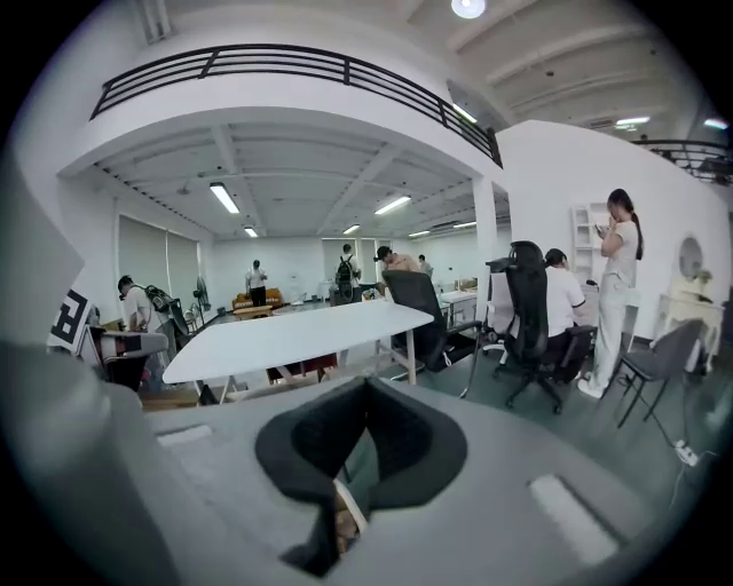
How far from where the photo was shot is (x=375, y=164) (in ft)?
7.32

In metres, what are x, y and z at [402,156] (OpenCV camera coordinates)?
(0.526, -1.996, 2.173)

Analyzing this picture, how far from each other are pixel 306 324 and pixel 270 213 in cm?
432.9

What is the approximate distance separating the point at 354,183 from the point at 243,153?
1891 millimetres

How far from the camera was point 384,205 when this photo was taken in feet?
11.58

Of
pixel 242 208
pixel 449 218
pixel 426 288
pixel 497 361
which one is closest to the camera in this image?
pixel 426 288

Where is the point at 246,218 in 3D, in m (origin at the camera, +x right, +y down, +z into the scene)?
(-3.257, -1.957, 3.938)

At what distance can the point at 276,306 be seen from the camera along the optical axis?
5712mm

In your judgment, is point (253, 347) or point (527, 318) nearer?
point (253, 347)

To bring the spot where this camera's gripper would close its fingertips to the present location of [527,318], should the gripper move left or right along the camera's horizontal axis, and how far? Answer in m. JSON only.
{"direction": "right", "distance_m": 1.119}

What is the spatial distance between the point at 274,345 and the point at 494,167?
153.82 inches

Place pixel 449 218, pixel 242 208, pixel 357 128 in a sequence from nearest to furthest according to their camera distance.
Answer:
pixel 357 128 < pixel 242 208 < pixel 449 218

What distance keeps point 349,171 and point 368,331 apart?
9.308 feet

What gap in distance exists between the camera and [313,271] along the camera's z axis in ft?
20.02

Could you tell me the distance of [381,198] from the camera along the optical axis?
12.592 feet

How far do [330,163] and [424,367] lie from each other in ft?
9.90

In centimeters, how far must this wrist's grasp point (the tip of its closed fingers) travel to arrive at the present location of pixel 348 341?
56.6

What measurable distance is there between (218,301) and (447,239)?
800.5cm

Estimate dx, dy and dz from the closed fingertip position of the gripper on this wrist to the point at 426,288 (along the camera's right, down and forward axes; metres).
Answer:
(0.308, -0.059, 0.744)

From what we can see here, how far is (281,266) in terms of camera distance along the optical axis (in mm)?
5668

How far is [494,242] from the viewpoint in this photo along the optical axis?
7.533ft

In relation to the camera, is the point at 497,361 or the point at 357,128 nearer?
the point at 357,128

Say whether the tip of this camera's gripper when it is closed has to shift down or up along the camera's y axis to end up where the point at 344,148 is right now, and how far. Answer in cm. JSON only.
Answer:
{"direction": "up", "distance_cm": 196.4}

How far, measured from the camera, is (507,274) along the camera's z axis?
1140 mm

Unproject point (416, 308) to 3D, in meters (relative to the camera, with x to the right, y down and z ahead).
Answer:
(0.296, 0.110, 1.018)

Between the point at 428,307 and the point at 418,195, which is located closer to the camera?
the point at 428,307

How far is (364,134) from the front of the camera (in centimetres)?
142.0
